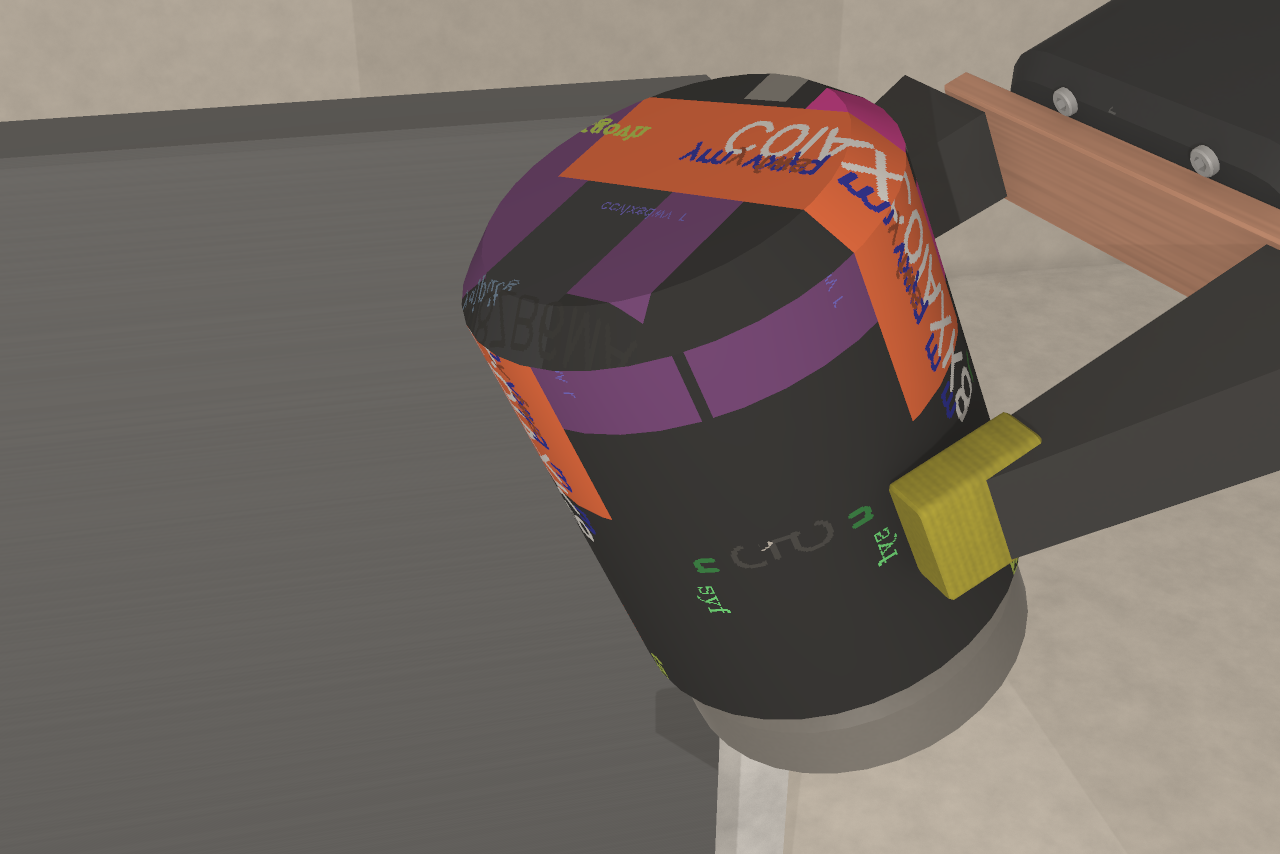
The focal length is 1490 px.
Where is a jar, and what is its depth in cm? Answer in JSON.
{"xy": [752, 408], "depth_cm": 19.4}
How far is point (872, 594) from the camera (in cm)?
21.6
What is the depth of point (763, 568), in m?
0.211
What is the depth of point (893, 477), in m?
0.208
